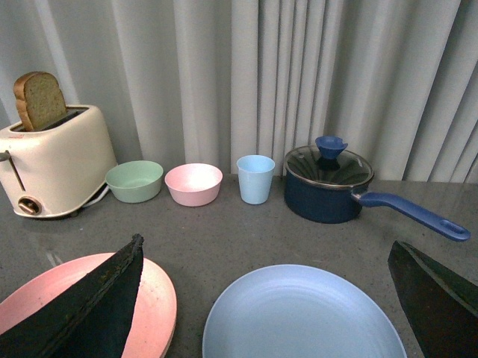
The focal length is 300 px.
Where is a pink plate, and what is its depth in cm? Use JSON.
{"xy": [151, 331], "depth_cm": 34.8}
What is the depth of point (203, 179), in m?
0.655
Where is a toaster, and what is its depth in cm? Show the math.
Location: (55, 165)
Edges: (44, 128), (73, 213)
Size in pixels = sqrt((73 - 44)^2 + (213 - 128)^2) = 90 px
Actual size ≈ 15.9 cm
Depth = focal length * actual size / size in pixels = 300 * 15.9 / 90 = 53.0 cm
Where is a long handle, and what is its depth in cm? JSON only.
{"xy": [438, 224], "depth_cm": 40.8}
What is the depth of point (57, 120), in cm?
56.4
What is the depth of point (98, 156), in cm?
61.5
